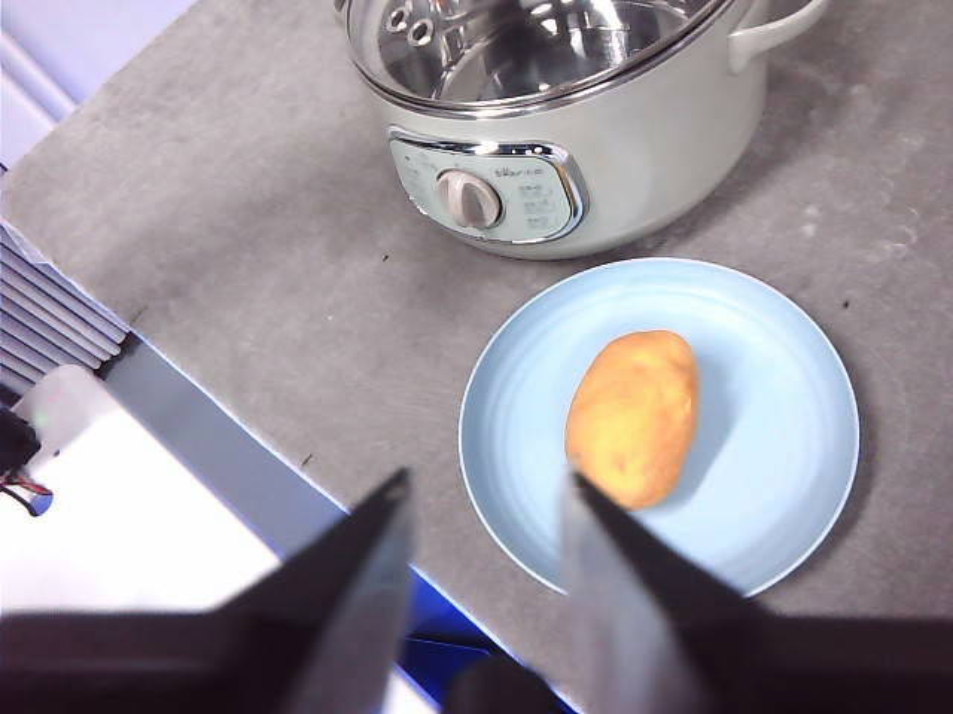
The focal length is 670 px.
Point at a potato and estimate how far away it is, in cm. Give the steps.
Position in the image: (633, 418)
Opposite edges: (575, 394), (694, 436)
Span in pixels = √((694 - 575)² + (436 - 394)²) = 126 px
Real span ≈ 6.1 cm
Depth = focal length · real span / span in pixels = 670 · 6.1 / 126 = 32.4 cm
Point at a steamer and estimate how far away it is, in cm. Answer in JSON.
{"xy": [655, 165], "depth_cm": 36.3}
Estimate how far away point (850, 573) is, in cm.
31.0
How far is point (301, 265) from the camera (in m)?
0.514
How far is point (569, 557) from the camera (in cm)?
12.4
